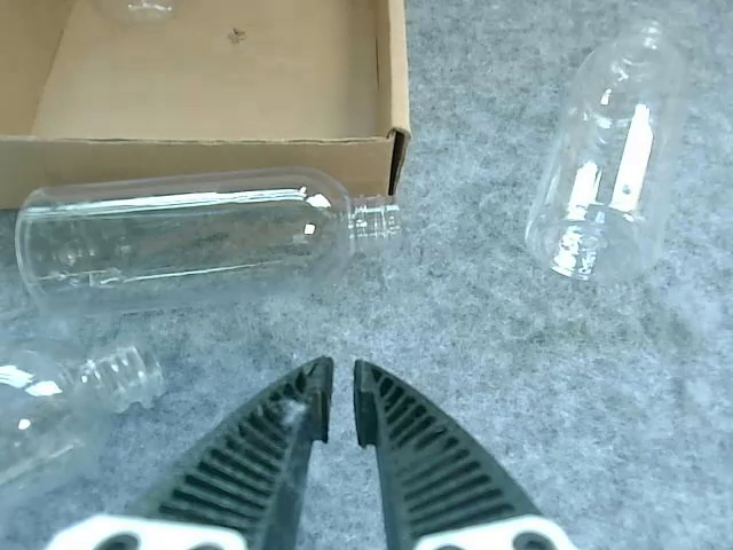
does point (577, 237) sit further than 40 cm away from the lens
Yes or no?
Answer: no
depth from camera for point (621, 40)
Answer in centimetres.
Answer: approximately 24.0 cm
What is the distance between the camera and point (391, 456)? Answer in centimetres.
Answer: approximately 9.2 cm
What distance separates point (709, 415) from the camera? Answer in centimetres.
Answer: approximately 16.3 cm
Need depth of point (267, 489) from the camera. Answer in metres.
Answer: approximately 0.085 m
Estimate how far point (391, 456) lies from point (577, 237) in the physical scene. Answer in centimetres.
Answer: approximately 12.9 cm
